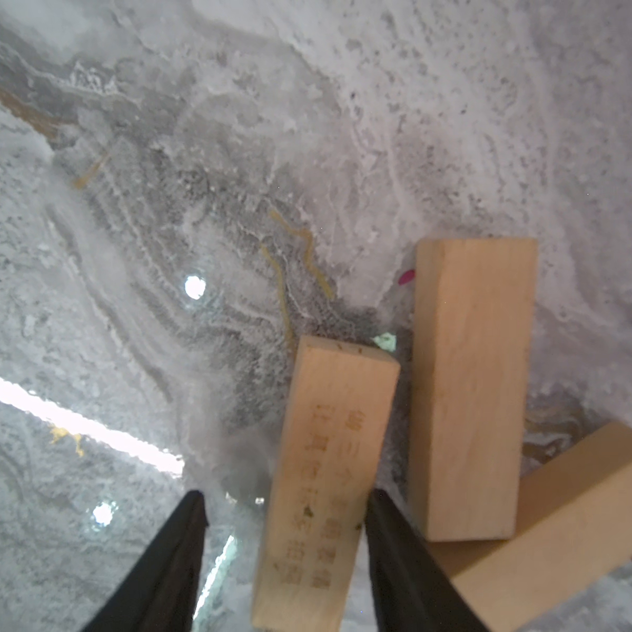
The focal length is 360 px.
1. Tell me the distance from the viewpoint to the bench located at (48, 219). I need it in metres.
0.095 metres
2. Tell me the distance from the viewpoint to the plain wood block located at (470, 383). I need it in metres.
0.090 metres
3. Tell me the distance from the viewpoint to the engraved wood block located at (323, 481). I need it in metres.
0.090 metres
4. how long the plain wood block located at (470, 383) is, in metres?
0.074 metres
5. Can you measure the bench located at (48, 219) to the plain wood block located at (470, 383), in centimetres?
11.8 centimetres
